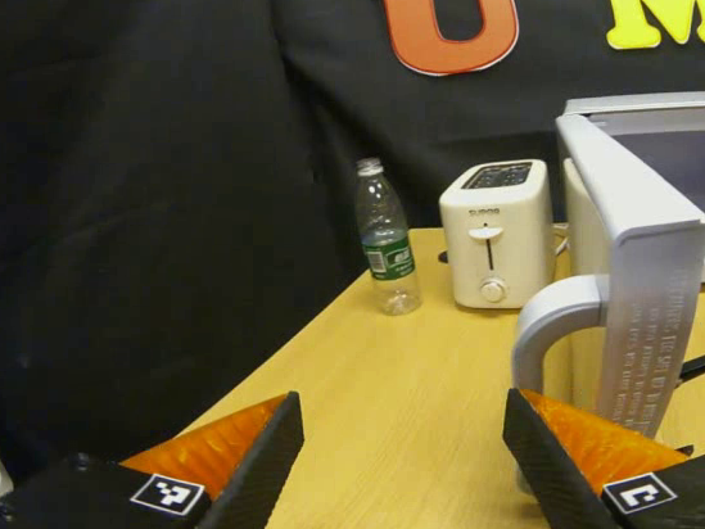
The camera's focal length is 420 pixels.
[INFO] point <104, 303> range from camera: 66.0 cm
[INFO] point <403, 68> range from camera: 70.9 cm
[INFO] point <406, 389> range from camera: 37.8 cm
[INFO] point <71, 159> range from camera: 57.7 cm
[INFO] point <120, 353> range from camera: 68.7 cm
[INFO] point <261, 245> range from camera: 80.8 cm
